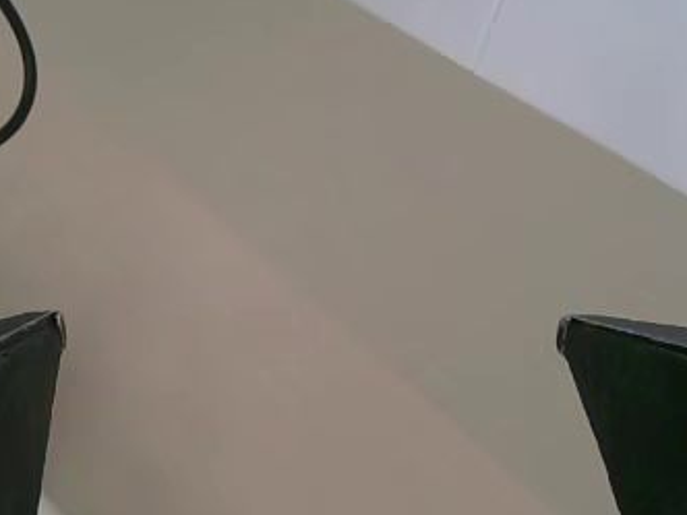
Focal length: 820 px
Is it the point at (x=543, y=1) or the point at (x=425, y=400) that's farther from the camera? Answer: The point at (x=543, y=1)
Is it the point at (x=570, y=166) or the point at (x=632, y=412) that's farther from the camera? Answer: The point at (x=570, y=166)
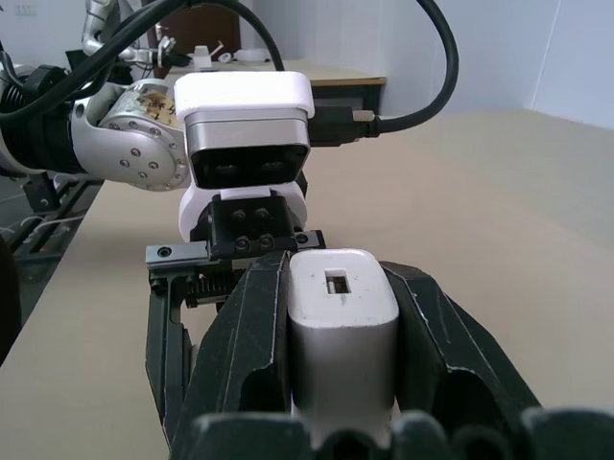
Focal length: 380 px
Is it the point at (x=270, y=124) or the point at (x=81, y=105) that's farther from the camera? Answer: The point at (x=81, y=105)
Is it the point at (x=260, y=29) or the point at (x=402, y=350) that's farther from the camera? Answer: The point at (x=260, y=29)
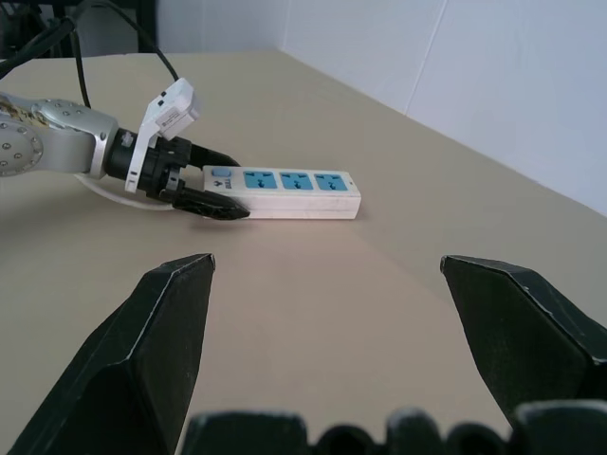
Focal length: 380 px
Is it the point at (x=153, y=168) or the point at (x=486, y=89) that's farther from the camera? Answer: The point at (x=486, y=89)
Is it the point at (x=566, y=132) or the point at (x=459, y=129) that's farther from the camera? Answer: The point at (x=459, y=129)
